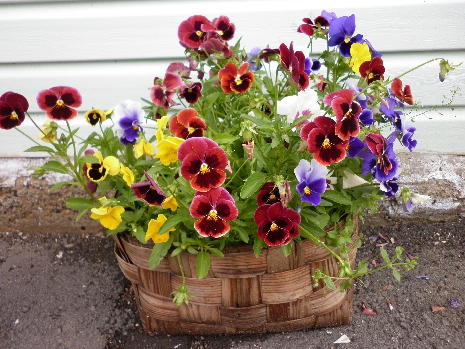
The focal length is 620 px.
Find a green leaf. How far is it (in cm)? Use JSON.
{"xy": [159, 252], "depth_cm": 81.9}
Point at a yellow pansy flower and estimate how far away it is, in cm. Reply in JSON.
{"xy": [108, 215], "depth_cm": 83.4}
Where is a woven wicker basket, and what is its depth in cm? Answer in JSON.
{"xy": [237, 290], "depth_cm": 85.6}
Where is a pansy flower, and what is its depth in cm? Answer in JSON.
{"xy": [203, 163], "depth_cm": 70.0}
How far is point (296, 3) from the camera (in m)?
1.12
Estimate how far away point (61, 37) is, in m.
1.16
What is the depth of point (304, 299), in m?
0.88
